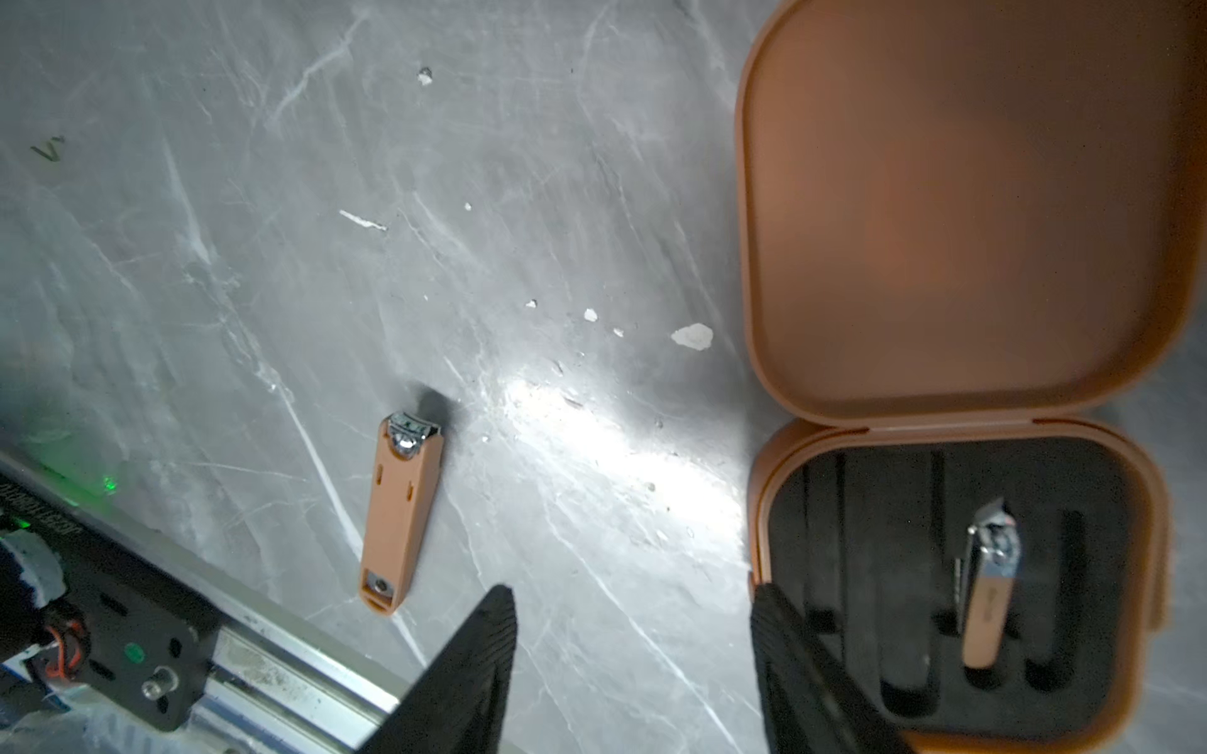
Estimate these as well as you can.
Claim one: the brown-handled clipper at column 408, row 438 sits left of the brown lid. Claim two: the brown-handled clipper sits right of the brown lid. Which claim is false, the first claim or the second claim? the second claim
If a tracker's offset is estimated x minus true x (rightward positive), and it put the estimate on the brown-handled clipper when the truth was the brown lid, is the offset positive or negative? negative
